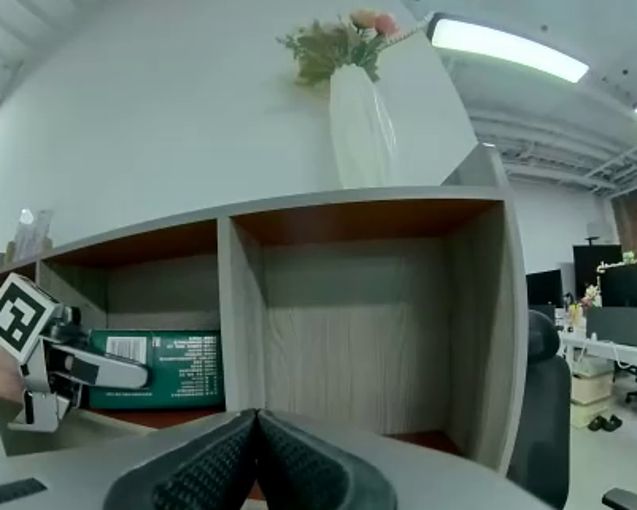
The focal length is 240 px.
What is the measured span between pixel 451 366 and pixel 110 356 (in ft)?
1.349

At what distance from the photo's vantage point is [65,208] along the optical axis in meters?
0.359

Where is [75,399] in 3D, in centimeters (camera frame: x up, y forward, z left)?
(-15.0, 14.3, 25.6)

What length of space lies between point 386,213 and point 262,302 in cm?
18.0

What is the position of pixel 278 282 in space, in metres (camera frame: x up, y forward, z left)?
(-0.037, 0.329, 0.054)

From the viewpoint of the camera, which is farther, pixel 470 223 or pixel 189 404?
pixel 470 223

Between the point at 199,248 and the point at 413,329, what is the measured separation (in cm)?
31.3

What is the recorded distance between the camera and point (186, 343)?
206mm

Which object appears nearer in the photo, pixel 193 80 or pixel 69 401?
pixel 69 401

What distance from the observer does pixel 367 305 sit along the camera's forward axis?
323mm

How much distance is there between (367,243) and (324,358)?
0.547 ft

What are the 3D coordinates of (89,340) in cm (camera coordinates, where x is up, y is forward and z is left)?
(-8.1, 16.4, 23.1)

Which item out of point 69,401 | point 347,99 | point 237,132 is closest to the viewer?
point 69,401

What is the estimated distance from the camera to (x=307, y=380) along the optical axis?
30.3 cm

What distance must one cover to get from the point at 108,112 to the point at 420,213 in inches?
26.68

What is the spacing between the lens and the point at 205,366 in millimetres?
207

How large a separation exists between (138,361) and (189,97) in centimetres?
47.9

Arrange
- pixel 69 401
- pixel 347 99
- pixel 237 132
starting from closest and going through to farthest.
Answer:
pixel 69 401, pixel 347 99, pixel 237 132

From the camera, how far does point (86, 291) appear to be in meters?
0.285

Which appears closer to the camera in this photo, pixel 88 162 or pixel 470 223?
pixel 470 223

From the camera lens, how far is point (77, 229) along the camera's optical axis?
1.138 feet

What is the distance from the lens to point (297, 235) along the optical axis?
11.66 inches

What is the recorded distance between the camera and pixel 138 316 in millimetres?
320
